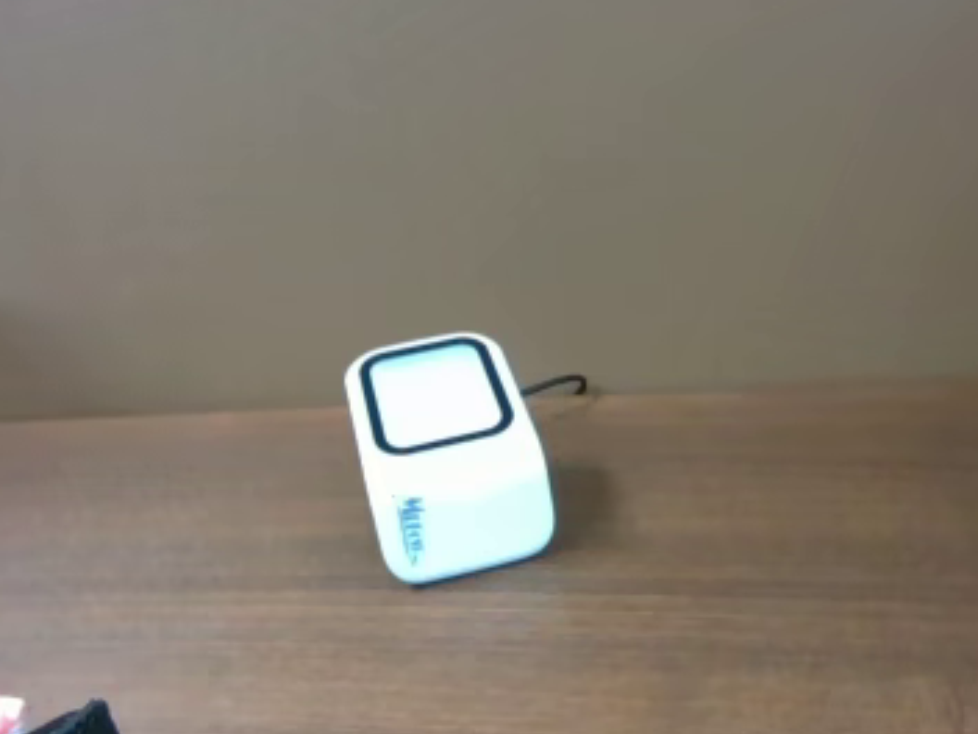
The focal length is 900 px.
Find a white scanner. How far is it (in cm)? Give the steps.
Location: (443, 423)
Edge pixels: (365, 474), (538, 434)
Size in pixels = sqrt((538 - 365)^2 + (474 - 434)^2) = 178 px
True size ≈ 8.8 cm
Depth = focal length * true size / size in pixels = 900 * 8.8 / 178 = 44.5 cm
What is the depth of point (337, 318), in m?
0.649
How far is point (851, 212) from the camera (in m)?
0.558
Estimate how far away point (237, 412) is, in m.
0.694
